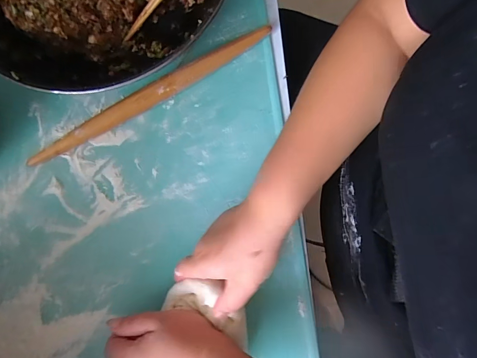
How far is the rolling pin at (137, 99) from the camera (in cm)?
39.1
